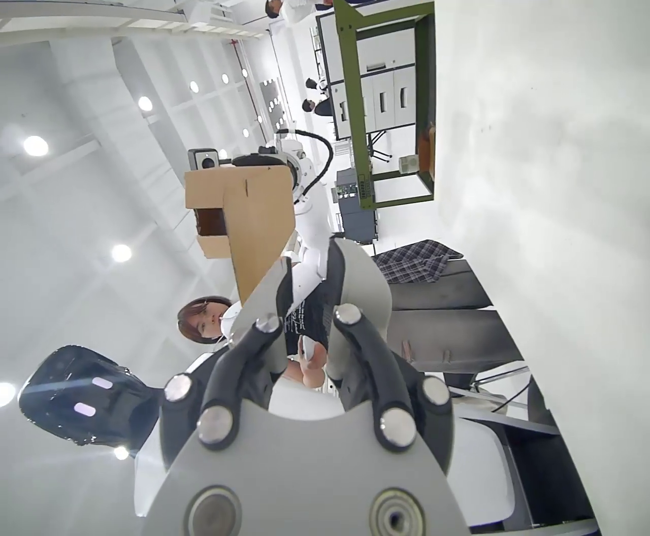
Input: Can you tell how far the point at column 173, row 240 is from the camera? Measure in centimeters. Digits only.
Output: 449
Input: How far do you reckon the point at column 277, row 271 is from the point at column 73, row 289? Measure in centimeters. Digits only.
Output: 459
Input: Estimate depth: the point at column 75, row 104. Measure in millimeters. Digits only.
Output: 3373
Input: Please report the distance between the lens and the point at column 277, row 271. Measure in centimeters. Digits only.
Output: 11
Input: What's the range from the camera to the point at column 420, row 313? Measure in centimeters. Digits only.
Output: 72
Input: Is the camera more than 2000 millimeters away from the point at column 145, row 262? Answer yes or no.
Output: Yes.
